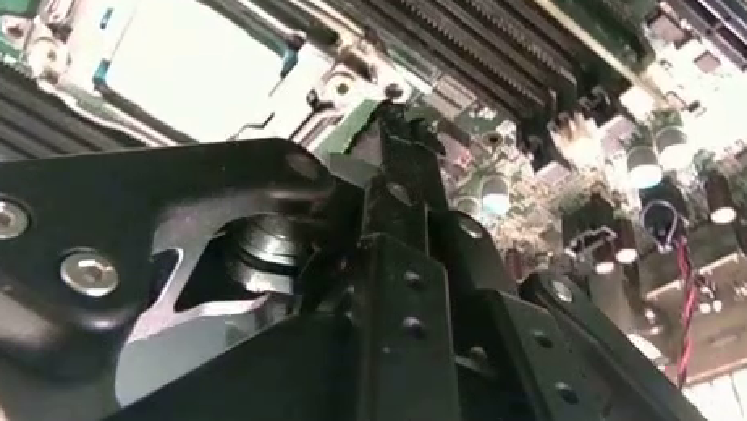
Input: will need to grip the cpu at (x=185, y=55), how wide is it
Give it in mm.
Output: 40 mm
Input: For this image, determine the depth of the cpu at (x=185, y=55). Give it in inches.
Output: 6.6 in
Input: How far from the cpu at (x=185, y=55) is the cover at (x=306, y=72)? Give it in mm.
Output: 32 mm
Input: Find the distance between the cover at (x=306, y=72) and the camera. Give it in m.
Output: 0.167 m
